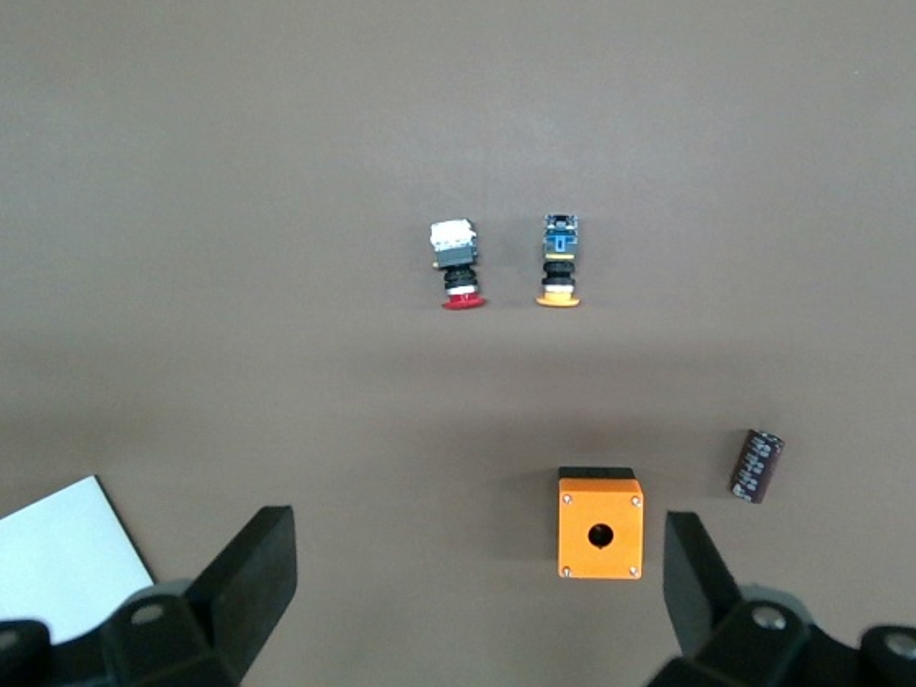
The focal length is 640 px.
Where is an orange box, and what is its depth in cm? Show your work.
Location: (601, 499)
Opposite edges: (601, 468), (601, 578)
Size in pixels = 578 − 468 = 110 px
True size ≈ 9.4 cm
Distance = focal length × true size / size in pixels = 640 × 9.4 / 110 = 54.7 cm
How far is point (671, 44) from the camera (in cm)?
56.5
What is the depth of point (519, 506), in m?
0.610
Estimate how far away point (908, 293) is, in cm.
57.9
